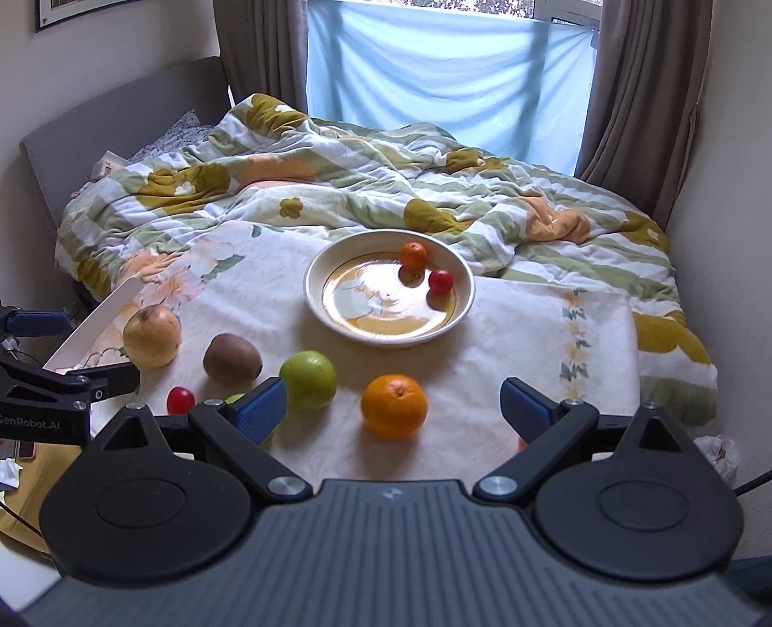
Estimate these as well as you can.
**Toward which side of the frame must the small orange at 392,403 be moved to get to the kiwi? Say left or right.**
Left.

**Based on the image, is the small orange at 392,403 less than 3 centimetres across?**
No.

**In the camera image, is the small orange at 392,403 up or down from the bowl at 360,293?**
Down.

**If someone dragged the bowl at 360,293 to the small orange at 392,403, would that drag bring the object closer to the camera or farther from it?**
Closer.

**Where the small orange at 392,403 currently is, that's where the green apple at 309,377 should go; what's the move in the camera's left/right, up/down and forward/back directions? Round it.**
Right: 7 centimetres; down: 2 centimetres; back: 2 centimetres.

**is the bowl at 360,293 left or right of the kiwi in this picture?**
Right.

